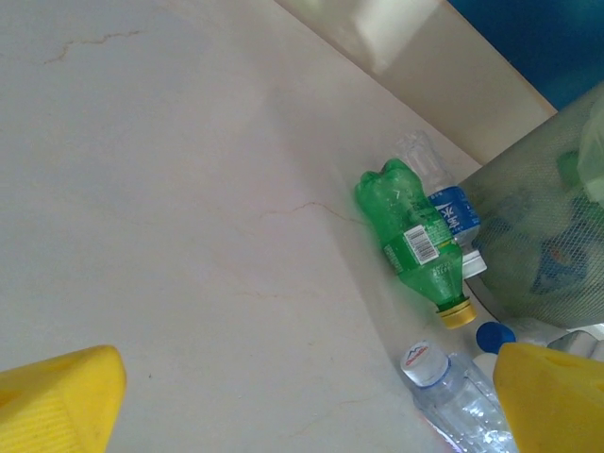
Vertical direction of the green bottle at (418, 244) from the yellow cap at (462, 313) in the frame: up
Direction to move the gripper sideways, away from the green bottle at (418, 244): left.
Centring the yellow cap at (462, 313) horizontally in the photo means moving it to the left.
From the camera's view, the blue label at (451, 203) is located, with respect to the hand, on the right.
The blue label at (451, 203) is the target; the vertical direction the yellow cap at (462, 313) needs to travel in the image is up.
